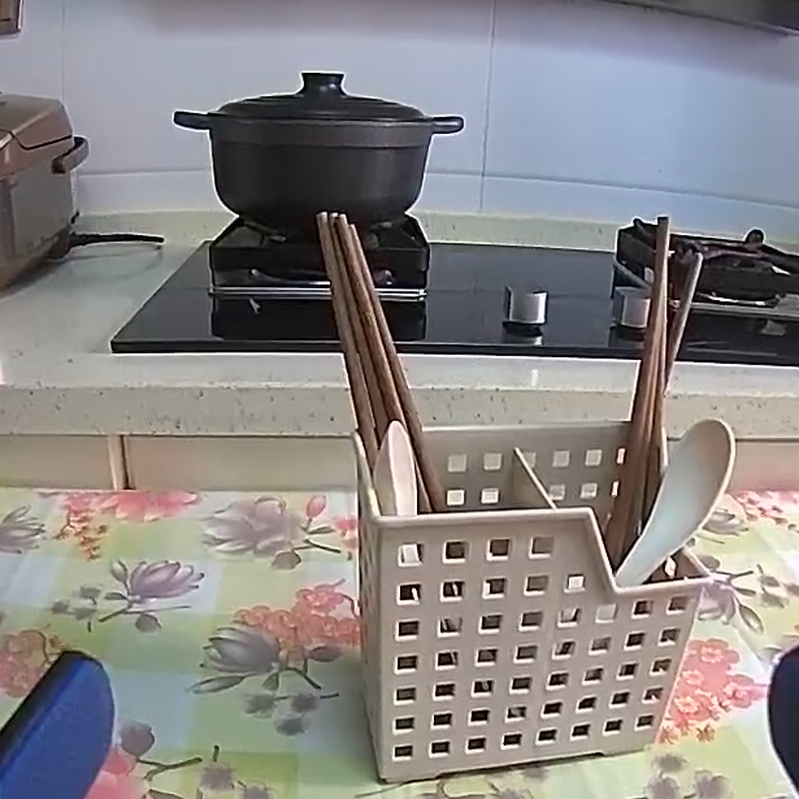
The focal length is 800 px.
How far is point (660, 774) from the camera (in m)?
0.362
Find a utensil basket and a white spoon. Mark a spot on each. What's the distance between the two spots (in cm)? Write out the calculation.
Utensil basket: at (506, 648), depth ≈ 32.6 cm
White spoon: at (700, 461), depth ≈ 35.8 cm
Difference across the image ≈ 12.1 cm
Depth difference = 35.8 − 32.6 = 3.2 cm
Total distance = √(difference across the image² + depth difference²) = √(12.1² + 3.2²) = 12.5 cm
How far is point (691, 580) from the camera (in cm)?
33.1
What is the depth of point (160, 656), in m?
0.425
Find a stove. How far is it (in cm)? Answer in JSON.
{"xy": [252, 291], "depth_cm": 74.4}
